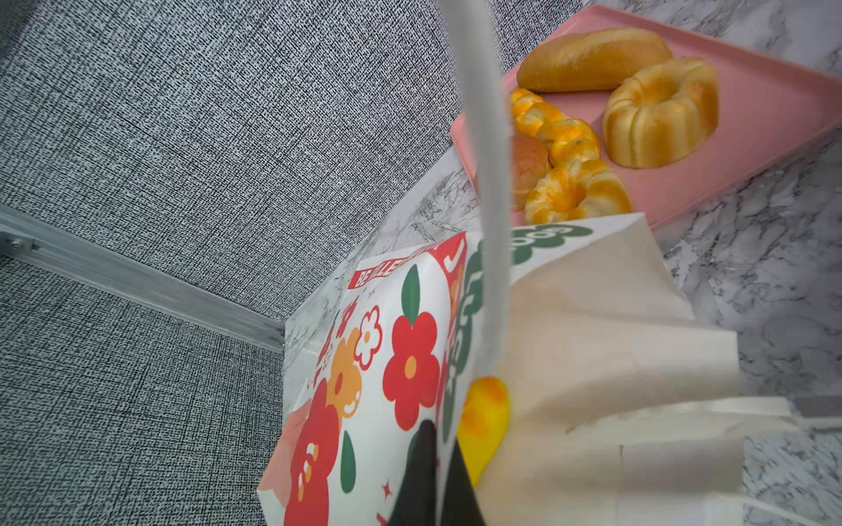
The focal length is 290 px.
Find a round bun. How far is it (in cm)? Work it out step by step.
Position in the image: (662, 110)
Endpoints: (657, 64), (664, 165)
Apparent size = √((664 − 657)² + (165 − 64)²) = 101 px
Physical size ≈ 8.9 cm
Distance = focal length × physical size ÷ apparent size = 290 × 8.9 ÷ 101 = 25.6 cm
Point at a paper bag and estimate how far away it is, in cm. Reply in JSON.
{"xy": [408, 353], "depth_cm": 11.4}
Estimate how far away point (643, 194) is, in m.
0.272
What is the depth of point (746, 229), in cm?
21.6
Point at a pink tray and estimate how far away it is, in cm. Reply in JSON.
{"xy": [779, 101], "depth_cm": 23.9}
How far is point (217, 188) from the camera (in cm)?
47.4
